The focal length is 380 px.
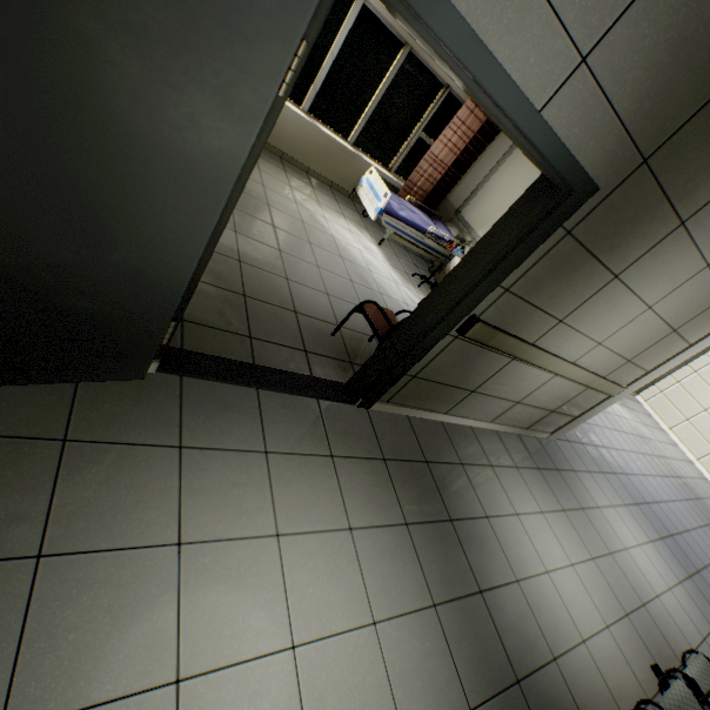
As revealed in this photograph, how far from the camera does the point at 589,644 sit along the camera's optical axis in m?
2.90

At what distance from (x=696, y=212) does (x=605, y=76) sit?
147 cm

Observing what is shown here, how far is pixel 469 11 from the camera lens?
1356 mm

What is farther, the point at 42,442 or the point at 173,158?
the point at 42,442

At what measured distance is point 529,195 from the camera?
7.24ft

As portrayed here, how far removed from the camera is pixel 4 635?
1259 mm

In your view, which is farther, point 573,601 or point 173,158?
point 573,601

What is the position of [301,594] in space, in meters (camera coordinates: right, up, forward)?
(-0.27, -1.22, 1.90)

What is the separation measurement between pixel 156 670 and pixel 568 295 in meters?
3.19

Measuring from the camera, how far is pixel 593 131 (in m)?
1.84

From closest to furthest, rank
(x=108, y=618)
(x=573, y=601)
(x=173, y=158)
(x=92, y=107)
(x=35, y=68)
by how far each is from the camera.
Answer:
(x=35, y=68) < (x=92, y=107) < (x=173, y=158) < (x=108, y=618) < (x=573, y=601)

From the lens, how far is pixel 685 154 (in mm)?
2101

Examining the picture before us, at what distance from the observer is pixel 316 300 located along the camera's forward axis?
3.93m

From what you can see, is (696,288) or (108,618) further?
(696,288)

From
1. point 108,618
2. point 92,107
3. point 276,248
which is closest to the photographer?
point 92,107

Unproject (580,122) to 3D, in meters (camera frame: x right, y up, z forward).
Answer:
(1.07, 1.10, 1.79)

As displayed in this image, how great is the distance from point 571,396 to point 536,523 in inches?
61.5

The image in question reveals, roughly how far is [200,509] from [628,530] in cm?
538

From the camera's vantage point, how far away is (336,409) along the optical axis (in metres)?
2.98

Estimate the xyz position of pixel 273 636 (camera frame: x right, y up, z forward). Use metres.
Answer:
(-0.37, -1.28, 1.70)

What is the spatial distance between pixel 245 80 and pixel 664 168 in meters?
2.32

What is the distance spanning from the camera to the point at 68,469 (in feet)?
5.50

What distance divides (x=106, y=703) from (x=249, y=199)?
451 cm
